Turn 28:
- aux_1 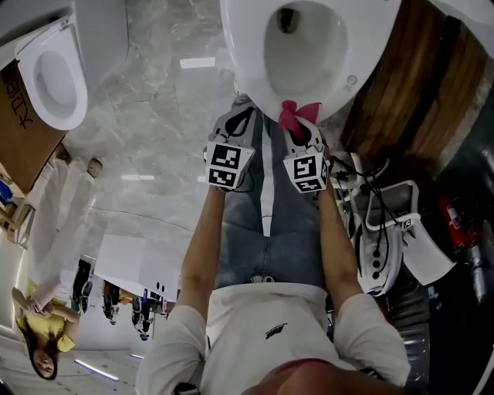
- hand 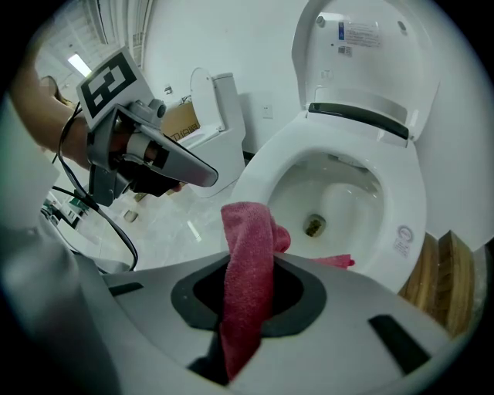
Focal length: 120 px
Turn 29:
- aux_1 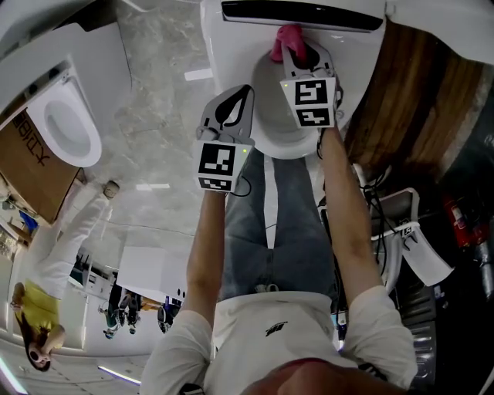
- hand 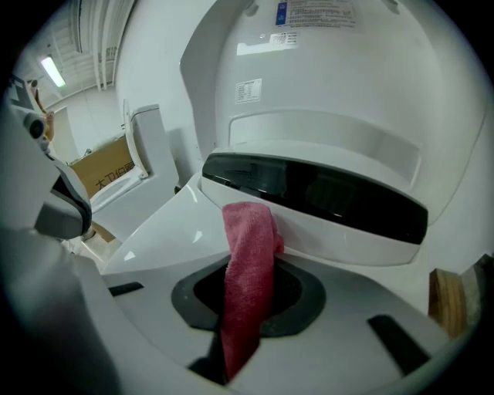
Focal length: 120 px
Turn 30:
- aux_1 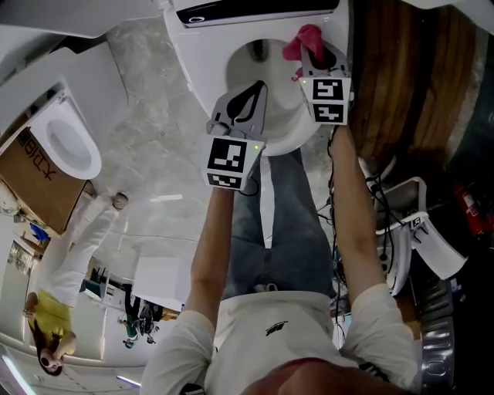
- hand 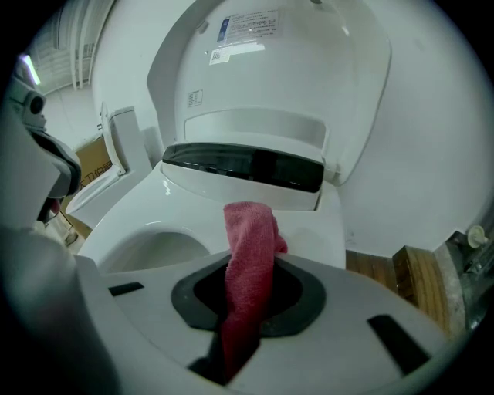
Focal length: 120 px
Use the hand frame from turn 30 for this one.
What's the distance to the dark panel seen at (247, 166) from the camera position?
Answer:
About 149 mm
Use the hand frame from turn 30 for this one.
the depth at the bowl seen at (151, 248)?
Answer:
About 238 mm
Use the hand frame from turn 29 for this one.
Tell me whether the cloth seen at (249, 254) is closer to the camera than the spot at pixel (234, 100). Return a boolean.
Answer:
True
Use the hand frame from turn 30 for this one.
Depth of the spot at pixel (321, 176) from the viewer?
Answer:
About 126 mm
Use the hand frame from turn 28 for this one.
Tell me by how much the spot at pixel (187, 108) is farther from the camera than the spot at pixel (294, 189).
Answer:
About 391 mm
